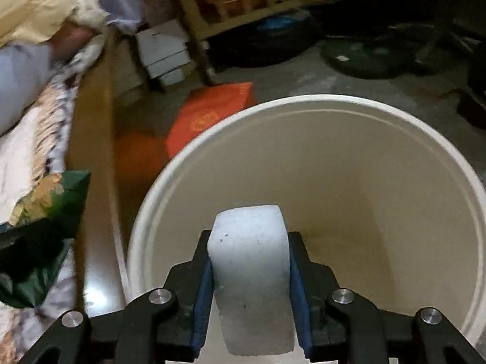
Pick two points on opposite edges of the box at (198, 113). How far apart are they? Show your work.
Actual size ≈ 28.5 cm
Edges: (169, 133), (247, 82)
Size in the image = √((247 - 169)² + (133 - 82)²) = 93 px
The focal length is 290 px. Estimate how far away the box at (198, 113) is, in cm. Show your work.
Depth = focal length × actual size / size in the image = 290 × 28.5 / 93 = 88.9 cm
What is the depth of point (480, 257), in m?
0.145
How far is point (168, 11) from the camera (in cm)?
129.6
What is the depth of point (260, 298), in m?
0.104
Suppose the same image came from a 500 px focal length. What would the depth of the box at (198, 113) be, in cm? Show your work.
Depth = focal length × actual size / size in the image = 500 × 28.5 / 93 = 153.2 cm
